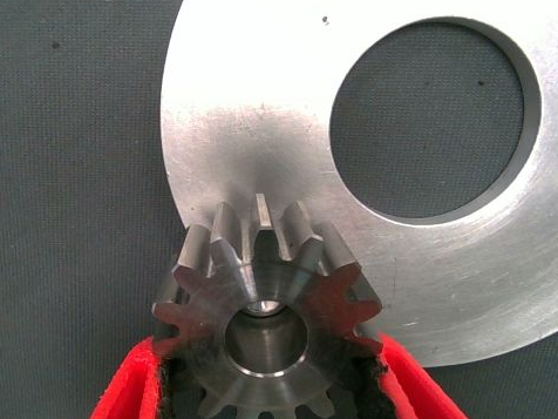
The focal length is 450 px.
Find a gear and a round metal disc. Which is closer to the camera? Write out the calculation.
Gear: at (273, 333), depth ≈ 8.8 cm
Round metal disc: at (480, 281), depth ≈ 12.1 cm
Comparison: 8.8 < 12.1
Answer: gear
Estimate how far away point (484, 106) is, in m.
0.112
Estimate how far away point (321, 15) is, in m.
0.104
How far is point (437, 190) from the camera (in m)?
0.119
